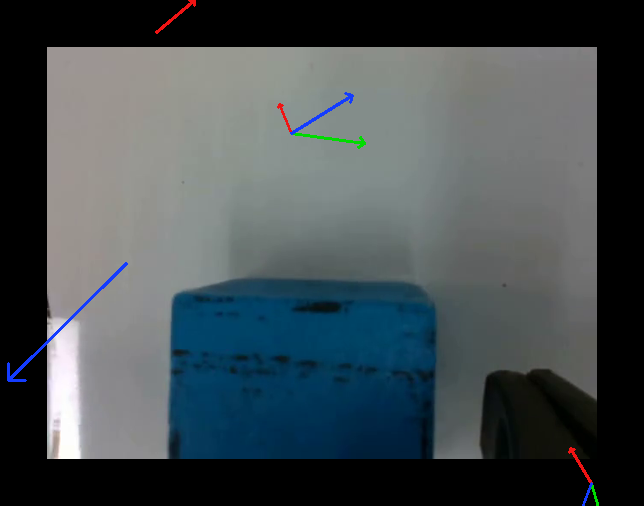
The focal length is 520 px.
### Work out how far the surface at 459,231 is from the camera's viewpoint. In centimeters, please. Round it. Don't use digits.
Fourteen centimetres.

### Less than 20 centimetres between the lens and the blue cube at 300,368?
Yes.

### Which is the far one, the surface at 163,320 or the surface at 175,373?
The surface at 163,320.

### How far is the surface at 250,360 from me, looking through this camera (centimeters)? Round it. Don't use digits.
Ten centimetres.

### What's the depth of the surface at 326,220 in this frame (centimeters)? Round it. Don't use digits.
Fifteen centimetres.

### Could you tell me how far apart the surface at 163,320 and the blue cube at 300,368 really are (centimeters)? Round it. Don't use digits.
Seven centimetres.

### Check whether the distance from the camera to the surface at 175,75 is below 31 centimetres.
Yes.

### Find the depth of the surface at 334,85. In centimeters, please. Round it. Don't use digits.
Fifteen centimetres.

